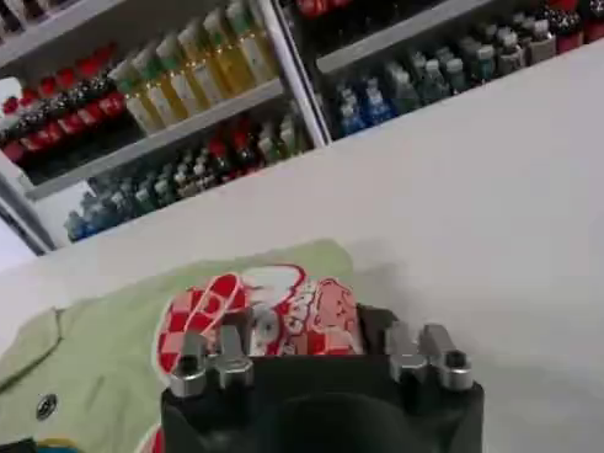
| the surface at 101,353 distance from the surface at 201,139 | 119 cm |
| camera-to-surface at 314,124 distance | 105 cm |
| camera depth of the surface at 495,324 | 20 cm |
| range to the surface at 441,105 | 42 cm |
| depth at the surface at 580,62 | 37 cm |
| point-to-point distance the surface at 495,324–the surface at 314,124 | 91 cm |
